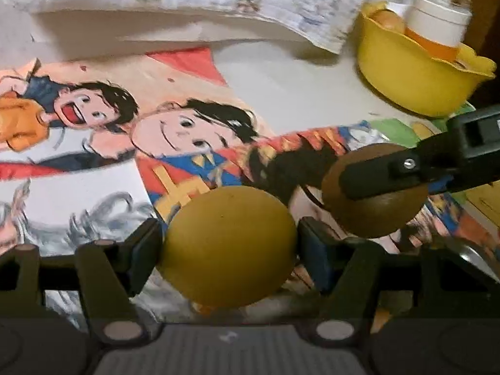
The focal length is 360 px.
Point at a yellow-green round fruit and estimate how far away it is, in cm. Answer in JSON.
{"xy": [228, 246], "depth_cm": 13.4}
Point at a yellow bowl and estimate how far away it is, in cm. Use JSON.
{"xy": [416, 73], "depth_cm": 38.9}
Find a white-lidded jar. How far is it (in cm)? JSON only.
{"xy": [440, 14], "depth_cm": 37.1}
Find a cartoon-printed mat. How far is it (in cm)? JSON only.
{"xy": [21, 151], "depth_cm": 25.2}
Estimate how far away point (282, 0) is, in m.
0.39
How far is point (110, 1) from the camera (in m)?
0.28
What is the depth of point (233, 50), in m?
0.44
